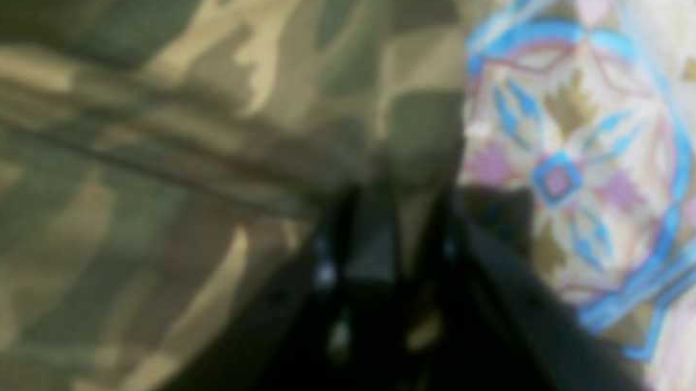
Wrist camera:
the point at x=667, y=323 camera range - 15.9 cm
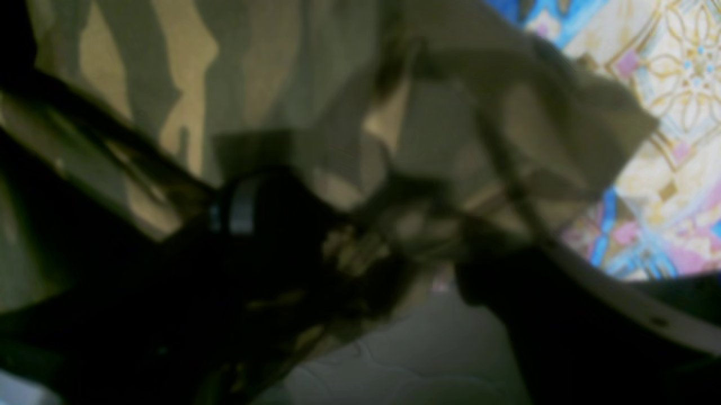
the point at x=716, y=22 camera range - 9.8 cm
